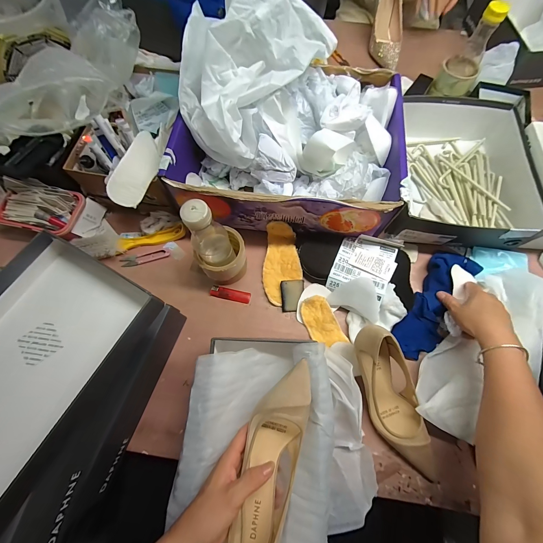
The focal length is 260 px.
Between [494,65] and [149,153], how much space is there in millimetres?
810

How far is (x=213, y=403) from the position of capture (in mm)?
354

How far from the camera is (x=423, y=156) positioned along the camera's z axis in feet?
1.977

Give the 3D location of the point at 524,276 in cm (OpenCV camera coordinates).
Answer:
(44.2, 1.0, 45.1)

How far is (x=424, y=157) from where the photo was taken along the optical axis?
0.602 meters

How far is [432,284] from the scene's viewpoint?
489 mm

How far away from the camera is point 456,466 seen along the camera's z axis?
0.406 m

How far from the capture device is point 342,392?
39.3cm

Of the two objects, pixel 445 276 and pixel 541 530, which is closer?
pixel 541 530

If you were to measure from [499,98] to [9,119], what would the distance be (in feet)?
3.386

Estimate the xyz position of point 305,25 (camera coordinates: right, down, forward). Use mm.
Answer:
(57, -409, 430)

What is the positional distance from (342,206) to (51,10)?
634 millimetres

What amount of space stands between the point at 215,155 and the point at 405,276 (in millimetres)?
431

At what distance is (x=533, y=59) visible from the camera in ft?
2.210

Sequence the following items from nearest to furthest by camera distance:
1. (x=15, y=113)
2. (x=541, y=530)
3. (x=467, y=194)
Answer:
(x=541, y=530), (x=15, y=113), (x=467, y=194)

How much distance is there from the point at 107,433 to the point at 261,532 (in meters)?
0.232

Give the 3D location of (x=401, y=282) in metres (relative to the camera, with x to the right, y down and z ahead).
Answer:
(0.233, 0.020, 0.462)

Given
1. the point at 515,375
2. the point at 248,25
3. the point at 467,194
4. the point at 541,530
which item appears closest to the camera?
the point at 541,530

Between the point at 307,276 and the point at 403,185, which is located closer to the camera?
the point at 403,185

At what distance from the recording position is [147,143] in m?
0.483

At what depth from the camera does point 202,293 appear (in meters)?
0.504

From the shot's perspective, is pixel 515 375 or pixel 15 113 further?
pixel 15 113

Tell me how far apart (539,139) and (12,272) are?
0.851 meters
